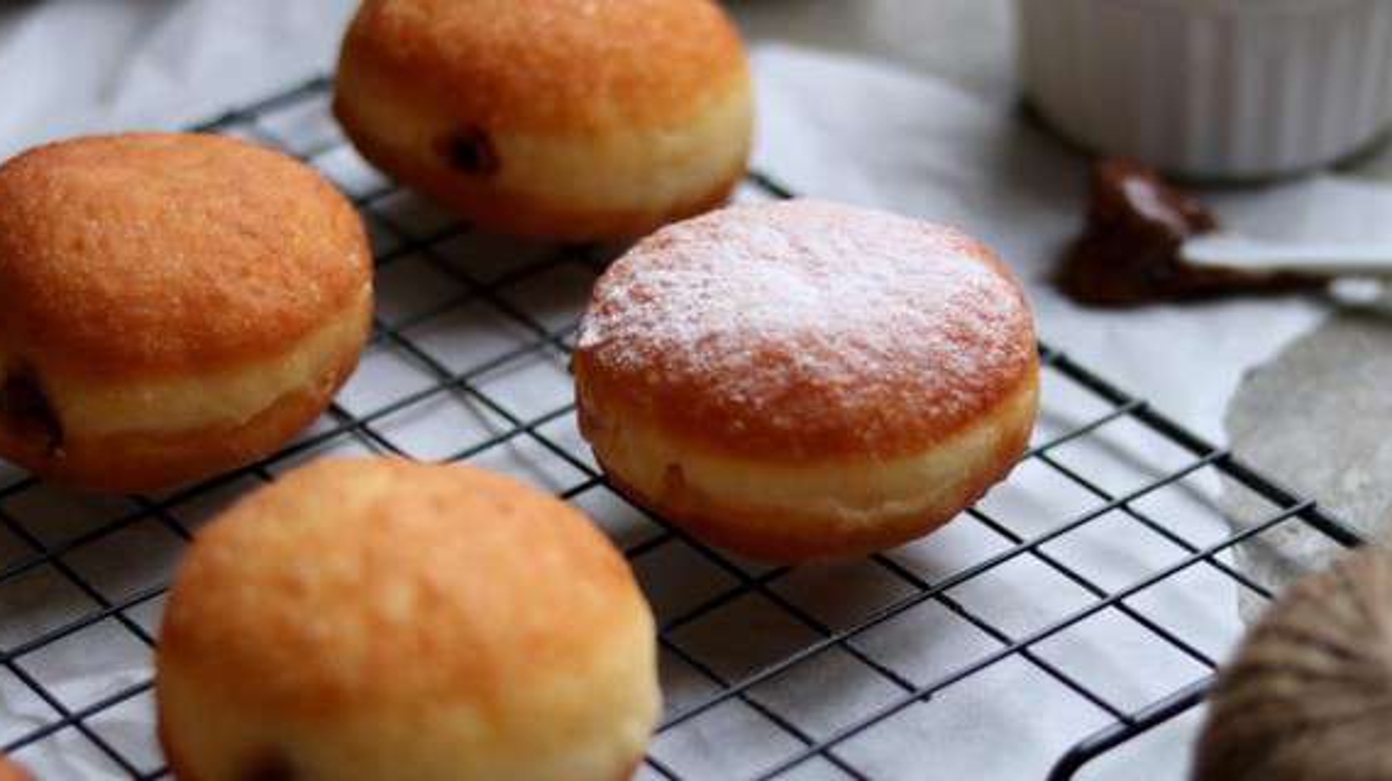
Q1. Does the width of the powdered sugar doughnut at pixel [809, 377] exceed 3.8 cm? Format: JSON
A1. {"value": true}

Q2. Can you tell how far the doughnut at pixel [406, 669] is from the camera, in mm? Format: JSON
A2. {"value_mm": 567}

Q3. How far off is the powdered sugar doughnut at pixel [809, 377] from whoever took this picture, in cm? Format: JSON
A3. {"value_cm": 63.8}

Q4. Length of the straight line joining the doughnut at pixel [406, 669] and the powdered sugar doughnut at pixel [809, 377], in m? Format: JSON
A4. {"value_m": 0.107}

